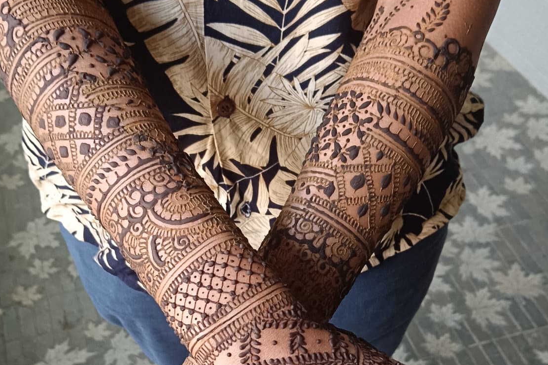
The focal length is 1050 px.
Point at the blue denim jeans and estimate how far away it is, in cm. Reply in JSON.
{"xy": [354, 314], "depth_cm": 110.8}
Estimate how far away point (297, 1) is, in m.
0.902
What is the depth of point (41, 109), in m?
0.843
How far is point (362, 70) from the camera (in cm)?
86.9
